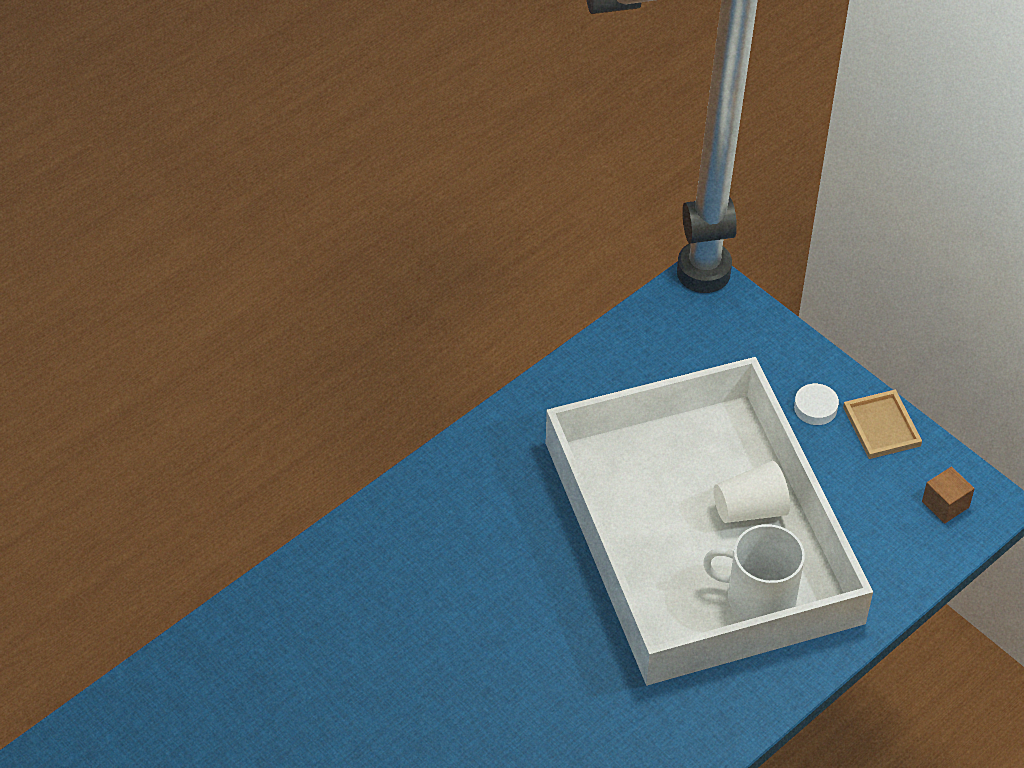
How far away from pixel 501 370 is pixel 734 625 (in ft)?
4.763

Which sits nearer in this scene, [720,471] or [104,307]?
[720,471]

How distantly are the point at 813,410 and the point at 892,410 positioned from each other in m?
0.113

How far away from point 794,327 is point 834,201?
1.180 feet

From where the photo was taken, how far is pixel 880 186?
347.9 centimetres

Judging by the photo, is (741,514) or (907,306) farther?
(907,306)

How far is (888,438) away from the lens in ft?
10.435

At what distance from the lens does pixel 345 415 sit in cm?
422.4

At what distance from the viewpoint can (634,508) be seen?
122.27 inches

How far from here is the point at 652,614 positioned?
3.002 m

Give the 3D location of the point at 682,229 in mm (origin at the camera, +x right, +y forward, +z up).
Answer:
(330, 4511, 299)

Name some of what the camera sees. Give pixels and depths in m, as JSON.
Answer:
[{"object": "cup", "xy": [753, 494], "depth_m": 3.043}, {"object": "cap", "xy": [816, 404], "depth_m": 3.198}]

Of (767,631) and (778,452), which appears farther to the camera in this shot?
(778,452)

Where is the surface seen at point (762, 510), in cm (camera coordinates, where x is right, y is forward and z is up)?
(32.7, 305.1, -16.5)

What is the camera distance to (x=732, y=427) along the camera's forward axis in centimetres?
319.1

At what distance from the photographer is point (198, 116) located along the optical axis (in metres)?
4.691

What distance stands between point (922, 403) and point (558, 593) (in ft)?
3.066

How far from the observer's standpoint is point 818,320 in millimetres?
3803
